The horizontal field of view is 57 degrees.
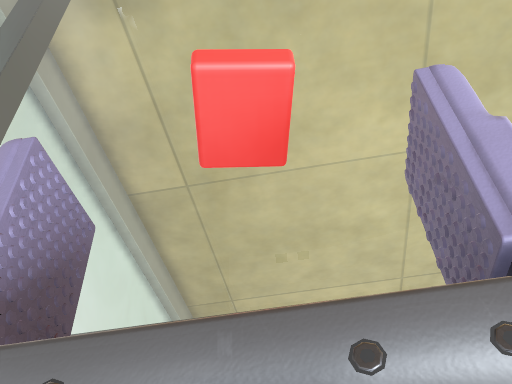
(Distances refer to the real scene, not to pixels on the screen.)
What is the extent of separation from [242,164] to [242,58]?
0.036 meters

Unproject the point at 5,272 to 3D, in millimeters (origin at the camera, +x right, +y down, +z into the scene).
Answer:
(-53, 17, 101)

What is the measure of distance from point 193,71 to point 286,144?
37 mm

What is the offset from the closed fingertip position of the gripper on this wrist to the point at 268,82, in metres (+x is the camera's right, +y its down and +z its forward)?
(0.010, -0.020, -0.002)

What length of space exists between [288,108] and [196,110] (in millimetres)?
26

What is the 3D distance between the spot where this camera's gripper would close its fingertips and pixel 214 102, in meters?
0.016

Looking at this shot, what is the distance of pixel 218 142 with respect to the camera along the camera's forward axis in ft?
0.468

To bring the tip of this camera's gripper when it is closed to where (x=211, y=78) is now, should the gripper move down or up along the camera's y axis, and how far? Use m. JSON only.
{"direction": "up", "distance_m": 0.021}

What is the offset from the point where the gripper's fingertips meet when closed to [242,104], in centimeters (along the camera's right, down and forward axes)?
(0.2, -1.5, 0.2)

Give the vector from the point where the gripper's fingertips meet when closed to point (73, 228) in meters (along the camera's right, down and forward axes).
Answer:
(-0.045, 0.020, 0.001)

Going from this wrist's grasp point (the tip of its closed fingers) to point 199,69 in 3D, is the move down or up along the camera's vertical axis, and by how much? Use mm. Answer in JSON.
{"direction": "up", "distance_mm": 23}

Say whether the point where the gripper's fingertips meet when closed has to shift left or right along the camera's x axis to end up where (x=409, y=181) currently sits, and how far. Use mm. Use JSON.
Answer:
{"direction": "right", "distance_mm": 50}

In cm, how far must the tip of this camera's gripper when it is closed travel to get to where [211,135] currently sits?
1.4

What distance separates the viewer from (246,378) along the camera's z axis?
62mm

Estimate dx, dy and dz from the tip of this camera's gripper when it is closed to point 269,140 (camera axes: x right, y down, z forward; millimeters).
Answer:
(10, -6, 12)

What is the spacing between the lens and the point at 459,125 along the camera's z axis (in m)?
0.097

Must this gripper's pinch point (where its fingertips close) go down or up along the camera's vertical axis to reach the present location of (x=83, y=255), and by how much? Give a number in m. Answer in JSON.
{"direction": "down", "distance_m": 0.028}

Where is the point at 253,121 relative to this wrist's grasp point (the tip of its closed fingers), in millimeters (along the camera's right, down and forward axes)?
(6, -11, 7)

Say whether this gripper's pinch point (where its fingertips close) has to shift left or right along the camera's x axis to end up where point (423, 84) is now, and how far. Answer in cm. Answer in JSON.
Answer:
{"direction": "right", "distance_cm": 4.4}

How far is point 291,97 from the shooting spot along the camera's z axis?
5.24 inches
